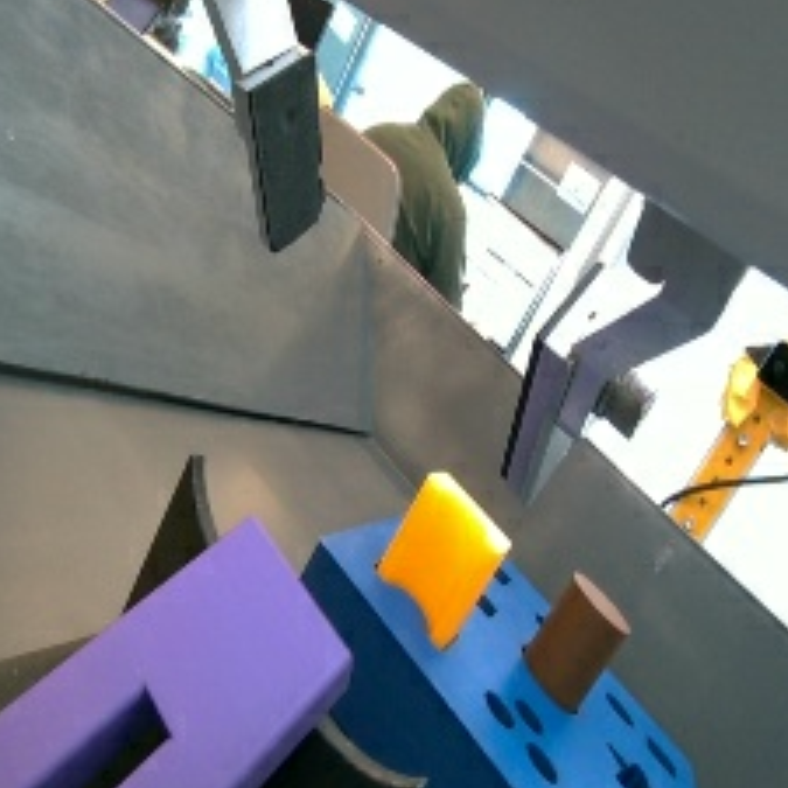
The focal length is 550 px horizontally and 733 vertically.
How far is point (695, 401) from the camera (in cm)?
227.2
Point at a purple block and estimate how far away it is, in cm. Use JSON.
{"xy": [232, 656], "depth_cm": 16.1}
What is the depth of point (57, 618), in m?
0.217
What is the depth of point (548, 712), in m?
0.309
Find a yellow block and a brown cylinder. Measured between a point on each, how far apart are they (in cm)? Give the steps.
Yellow block: at (446, 551), depth ≈ 29.6 cm
Brown cylinder: at (586, 628), depth ≈ 31.8 cm
Offset across the image ≈ 9.3 cm
Depth offset = 31.8 - 29.6 = 2.2 cm
Distance = sqrt(offset across the image^2 + depth offset^2) = sqrt(9.3^2 + 2.2^2) = 9.6 cm
